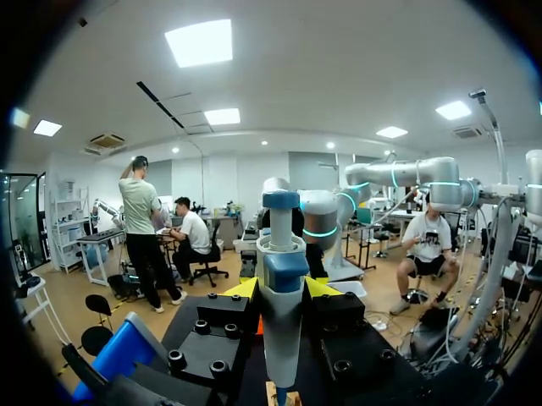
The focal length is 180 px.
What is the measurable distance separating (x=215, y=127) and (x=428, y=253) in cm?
401.6

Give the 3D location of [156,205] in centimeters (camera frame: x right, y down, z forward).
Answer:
(-121.4, -6.0, 148.1)

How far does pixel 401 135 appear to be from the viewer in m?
3.521

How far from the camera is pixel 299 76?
1745 mm

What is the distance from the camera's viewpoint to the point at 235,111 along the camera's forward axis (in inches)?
100.51

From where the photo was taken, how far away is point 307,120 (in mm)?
3224

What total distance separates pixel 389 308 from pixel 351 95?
284.2cm

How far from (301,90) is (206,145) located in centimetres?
290.9

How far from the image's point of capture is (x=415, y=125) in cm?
270.4

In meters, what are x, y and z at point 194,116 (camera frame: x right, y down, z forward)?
(-1.455, -1.633, 2.532)

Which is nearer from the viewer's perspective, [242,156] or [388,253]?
[388,253]

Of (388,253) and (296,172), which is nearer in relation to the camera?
(388,253)

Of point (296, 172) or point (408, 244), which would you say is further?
point (296, 172)

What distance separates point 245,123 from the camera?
10.648 ft

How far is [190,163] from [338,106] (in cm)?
438.7

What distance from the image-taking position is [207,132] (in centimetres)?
338.5

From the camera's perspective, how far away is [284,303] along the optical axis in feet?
0.245
